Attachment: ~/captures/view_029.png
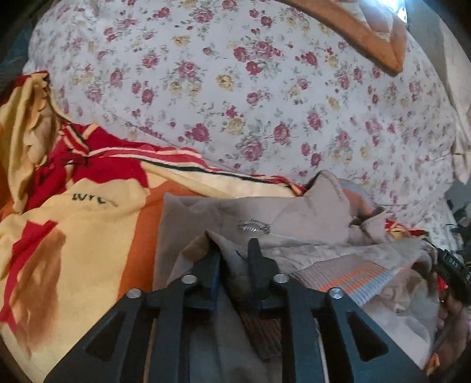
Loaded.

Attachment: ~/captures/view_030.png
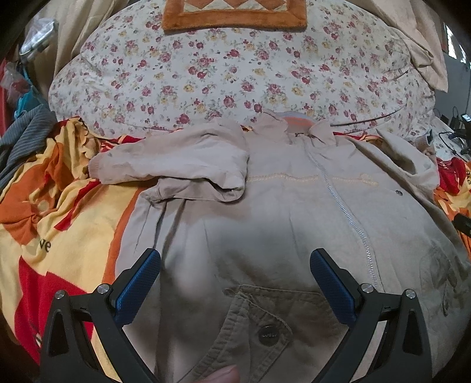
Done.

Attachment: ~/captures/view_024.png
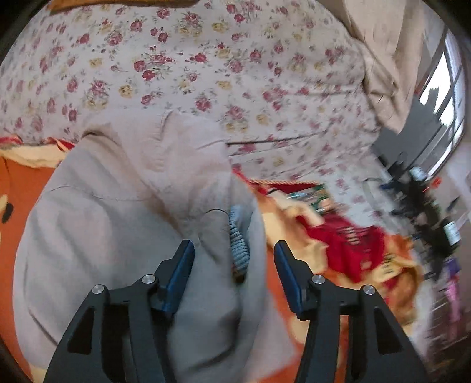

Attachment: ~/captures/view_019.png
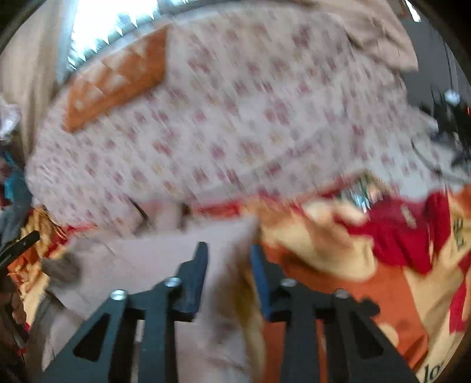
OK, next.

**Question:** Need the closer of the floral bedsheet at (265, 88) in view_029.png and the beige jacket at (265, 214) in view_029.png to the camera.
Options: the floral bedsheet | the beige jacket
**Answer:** the beige jacket

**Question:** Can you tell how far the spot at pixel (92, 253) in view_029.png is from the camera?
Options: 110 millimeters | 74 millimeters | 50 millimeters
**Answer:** 110 millimeters

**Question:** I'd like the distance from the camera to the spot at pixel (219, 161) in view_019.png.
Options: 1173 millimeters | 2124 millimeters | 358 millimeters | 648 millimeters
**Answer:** 358 millimeters

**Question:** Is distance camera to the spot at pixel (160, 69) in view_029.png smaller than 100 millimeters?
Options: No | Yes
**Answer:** No

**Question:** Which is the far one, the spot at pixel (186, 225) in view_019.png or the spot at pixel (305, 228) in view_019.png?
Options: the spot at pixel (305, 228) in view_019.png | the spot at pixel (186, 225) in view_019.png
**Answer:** the spot at pixel (186, 225) in view_019.png

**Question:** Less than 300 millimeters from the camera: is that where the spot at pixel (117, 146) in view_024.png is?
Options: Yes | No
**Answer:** Yes

